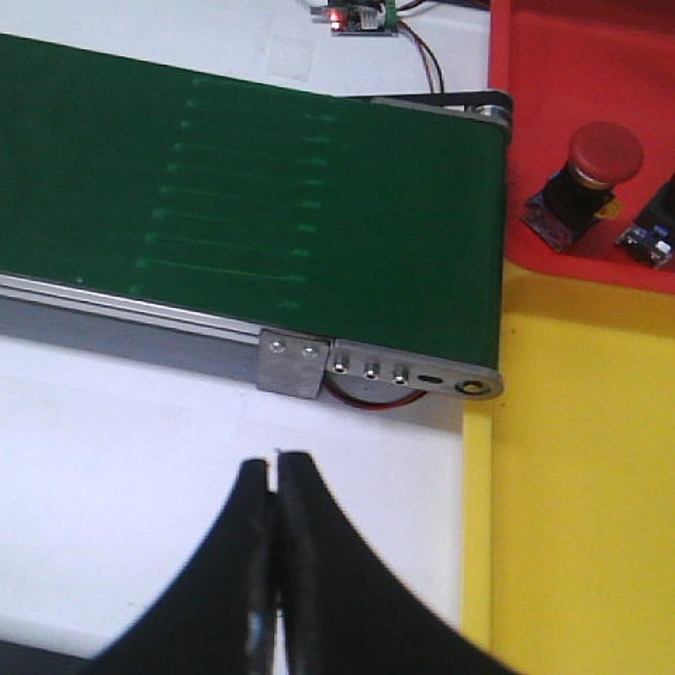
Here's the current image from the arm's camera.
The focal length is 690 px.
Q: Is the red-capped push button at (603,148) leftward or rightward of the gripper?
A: right
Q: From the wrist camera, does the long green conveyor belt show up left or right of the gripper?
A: left
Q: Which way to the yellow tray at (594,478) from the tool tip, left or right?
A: right
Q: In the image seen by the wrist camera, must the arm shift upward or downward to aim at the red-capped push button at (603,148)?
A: up
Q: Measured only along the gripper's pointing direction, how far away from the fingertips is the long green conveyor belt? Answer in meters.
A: 0.250
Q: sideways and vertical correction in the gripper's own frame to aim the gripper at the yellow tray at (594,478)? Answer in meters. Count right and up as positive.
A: [0.165, -0.134]
